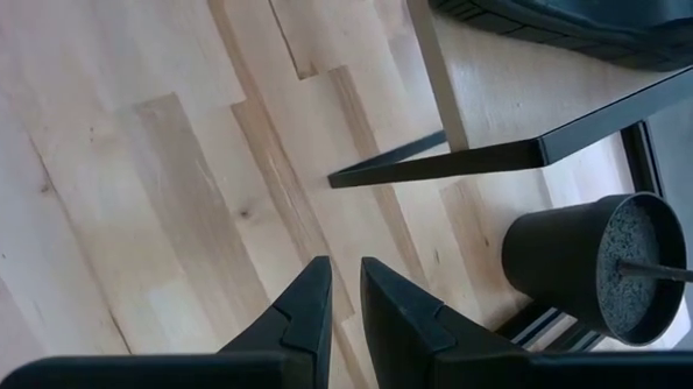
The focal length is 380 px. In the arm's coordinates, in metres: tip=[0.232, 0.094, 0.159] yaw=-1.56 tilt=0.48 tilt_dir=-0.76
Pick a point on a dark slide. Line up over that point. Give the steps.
Dark slide: pixel (631, 33)
Where the gripper would land: (251, 226)
Error right in the image ~ 0.132 m
Error up in the image ~ 0.091 m
Image right, in the arm's axes = (cos(yaw), sin(yaw)) = (cos(-1.56), sin(-1.56)) = (0.011, -1.000)
Image up, in the arm's axes = (-sin(yaw), cos(yaw)) = (1.000, 0.011)
Move = error right * image right + error up * image up = 0.132 * (0.011, -1.000) + 0.091 * (1.000, 0.011) = (0.092, -0.131) m
New position = tip + move = (0.232, 0.094) + (0.092, -0.131) = (0.324, -0.037) m
Distance to move = sqrt(0.092**2 + (-0.131)**2) = 0.160 m
Lined up before moving (within 0.02 m)? 0.160 >= 0.02, so no
